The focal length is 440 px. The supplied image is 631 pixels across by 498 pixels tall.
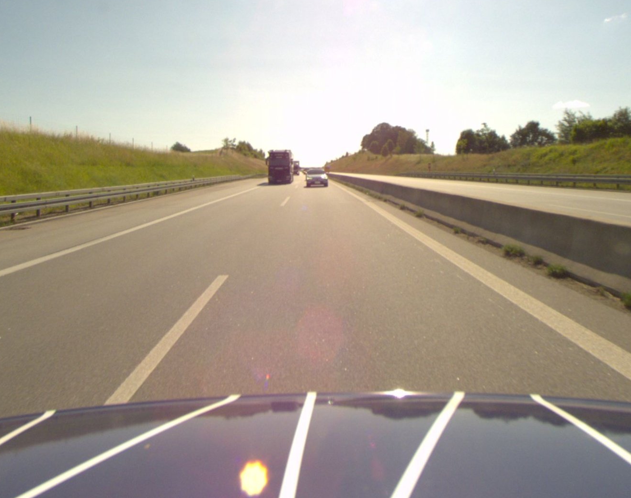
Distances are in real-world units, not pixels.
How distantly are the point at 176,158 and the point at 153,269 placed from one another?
44.7 m

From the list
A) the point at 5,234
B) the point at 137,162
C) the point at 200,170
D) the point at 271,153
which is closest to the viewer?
the point at 5,234

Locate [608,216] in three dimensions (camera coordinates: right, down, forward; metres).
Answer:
(9.61, -1.12, 14.46)

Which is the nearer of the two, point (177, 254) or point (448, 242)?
point (177, 254)

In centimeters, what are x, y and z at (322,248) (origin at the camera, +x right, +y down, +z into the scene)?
(13, -6, 924)

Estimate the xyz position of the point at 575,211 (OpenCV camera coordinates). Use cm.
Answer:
(953, -144, 1613)

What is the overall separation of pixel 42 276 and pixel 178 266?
2228mm

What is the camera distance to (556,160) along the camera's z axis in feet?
123

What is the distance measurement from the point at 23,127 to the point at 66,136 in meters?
4.76

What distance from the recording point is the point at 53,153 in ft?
78.7

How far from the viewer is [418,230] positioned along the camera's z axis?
11.8 metres

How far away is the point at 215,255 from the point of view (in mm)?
8825

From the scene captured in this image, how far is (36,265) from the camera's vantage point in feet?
27.7

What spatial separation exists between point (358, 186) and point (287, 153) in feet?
51.1

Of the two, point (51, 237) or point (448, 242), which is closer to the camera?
point (448, 242)

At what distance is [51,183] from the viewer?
65.6 feet

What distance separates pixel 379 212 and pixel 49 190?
13377 millimetres

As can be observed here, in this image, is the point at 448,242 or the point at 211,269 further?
the point at 448,242

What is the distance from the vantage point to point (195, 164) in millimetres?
55934

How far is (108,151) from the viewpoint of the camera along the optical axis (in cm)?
3167

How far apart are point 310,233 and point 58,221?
10.2m

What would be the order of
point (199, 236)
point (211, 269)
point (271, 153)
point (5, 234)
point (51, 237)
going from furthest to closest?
point (271, 153) > point (5, 234) > point (51, 237) > point (199, 236) > point (211, 269)

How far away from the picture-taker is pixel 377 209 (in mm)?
17149
